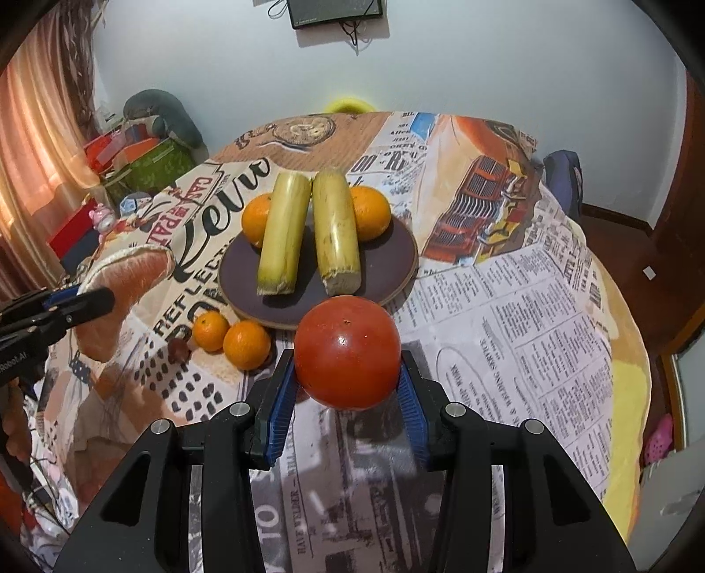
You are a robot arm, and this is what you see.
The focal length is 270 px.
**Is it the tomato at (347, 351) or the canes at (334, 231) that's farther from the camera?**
Looks like the canes.

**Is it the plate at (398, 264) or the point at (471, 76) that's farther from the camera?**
Looks like the point at (471, 76).

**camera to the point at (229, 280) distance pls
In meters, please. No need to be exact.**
The depth is 0.24 meters.

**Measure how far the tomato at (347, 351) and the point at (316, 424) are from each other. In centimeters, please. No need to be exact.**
Best guess: 10 centimeters.

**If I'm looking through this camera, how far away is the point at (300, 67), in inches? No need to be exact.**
It's 37 inches away.

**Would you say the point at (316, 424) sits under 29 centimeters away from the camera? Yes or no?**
yes

